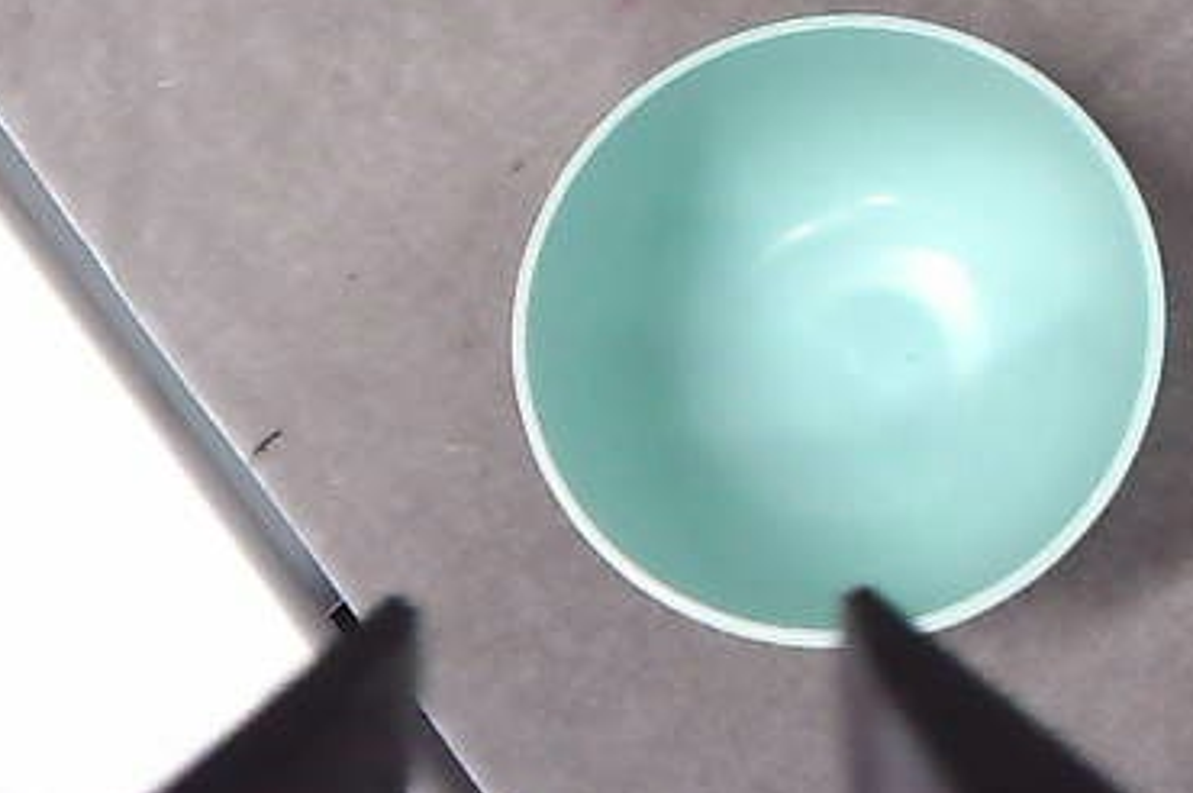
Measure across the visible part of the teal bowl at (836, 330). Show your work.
Actual span ≈ 12.4 cm
Edge pixels: (514, 330), (1162, 330)
Span in the image = 1162 − 514 = 648 px
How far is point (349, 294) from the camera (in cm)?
36.1
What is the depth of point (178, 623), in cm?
34.7
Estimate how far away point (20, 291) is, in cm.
39.0
